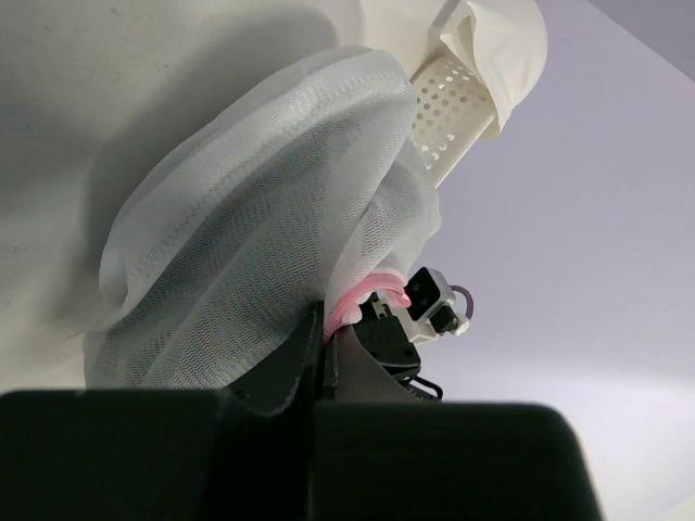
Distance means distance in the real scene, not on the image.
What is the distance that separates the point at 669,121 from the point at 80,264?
0.843m

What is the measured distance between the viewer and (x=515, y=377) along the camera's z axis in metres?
0.810

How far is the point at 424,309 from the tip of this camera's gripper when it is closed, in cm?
25.9

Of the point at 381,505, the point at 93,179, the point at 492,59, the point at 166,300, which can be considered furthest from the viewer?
the point at 492,59

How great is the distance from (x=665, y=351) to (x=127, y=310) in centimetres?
87.9

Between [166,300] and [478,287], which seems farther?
[478,287]

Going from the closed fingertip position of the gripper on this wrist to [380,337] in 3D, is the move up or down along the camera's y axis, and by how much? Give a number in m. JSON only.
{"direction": "down", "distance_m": 0.046}

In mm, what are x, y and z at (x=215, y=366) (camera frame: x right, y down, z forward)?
(-44, 35, 142)

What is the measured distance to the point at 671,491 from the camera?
786mm

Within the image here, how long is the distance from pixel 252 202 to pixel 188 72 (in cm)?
4.7

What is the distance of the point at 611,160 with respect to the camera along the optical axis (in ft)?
2.322

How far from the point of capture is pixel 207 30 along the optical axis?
0.435 ft

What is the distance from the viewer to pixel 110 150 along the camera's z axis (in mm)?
133

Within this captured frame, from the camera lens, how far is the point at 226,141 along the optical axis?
0.141 metres

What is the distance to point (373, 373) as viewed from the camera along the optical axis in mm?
87

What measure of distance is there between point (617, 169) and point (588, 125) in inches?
3.53

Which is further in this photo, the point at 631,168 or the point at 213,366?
the point at 631,168

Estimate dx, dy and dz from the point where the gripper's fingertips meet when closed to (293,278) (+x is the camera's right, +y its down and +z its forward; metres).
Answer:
(-0.012, -0.013, -0.005)

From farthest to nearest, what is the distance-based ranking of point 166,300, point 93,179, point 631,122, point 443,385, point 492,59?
point 443,385
point 631,122
point 492,59
point 166,300
point 93,179

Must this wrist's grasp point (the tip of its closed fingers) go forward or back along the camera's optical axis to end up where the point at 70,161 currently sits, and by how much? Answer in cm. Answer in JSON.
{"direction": "back", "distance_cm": 2.7}

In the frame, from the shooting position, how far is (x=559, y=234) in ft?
2.452

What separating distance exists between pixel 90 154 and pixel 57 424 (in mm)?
119

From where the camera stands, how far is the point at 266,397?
0.072m

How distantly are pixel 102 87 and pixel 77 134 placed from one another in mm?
15

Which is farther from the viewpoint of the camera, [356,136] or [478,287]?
[478,287]

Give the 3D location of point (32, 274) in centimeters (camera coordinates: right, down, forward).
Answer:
(-10.7, 0.4, 14.3)

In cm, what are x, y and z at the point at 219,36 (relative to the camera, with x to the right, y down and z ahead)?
(-4.2, -7.5, 13.9)
